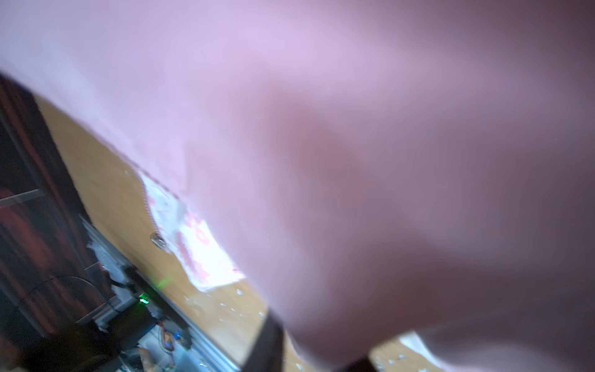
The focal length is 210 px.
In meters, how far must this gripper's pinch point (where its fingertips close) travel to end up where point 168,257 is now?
0.261

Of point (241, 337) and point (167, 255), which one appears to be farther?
point (167, 255)

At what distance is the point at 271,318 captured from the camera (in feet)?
0.249

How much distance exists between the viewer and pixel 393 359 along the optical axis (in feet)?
0.411

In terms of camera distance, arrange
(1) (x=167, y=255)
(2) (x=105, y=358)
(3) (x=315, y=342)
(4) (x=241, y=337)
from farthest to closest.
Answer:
(2) (x=105, y=358)
(1) (x=167, y=255)
(4) (x=241, y=337)
(3) (x=315, y=342)

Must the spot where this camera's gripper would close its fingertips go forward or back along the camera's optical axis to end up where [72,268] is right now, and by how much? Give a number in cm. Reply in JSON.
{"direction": "forward", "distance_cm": 43.1}

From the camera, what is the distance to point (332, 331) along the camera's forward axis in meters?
0.078

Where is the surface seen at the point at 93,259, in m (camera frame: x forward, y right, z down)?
(0.558, -0.564, 0.191)

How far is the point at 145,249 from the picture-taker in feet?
1.053

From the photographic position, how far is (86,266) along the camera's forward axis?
0.549m

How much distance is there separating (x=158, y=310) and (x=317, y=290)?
1.325 feet

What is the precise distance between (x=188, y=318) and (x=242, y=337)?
0.473 ft

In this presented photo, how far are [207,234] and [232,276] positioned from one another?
0.125ft

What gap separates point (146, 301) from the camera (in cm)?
36.2

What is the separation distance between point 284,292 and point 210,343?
303 millimetres

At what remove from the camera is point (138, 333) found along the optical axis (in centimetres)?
34.3

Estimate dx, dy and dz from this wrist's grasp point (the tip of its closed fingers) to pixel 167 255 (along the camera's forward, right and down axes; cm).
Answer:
(18.3, -18.0, 4.0)

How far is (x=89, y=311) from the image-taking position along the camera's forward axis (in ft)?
1.924

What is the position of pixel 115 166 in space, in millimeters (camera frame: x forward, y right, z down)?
(262, -238, -20)

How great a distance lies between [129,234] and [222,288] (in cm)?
23.7

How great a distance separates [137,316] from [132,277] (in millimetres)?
77

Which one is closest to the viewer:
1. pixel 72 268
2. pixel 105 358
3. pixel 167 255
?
pixel 167 255

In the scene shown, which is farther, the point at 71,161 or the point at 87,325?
the point at 71,161

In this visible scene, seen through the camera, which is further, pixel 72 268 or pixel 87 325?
pixel 72 268

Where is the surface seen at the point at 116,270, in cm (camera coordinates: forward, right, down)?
(47.5, -42.7, 18.6)

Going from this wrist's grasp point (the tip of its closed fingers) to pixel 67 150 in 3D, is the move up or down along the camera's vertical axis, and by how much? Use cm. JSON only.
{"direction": "up", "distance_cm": 10.3}

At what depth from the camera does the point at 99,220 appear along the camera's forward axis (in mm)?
416
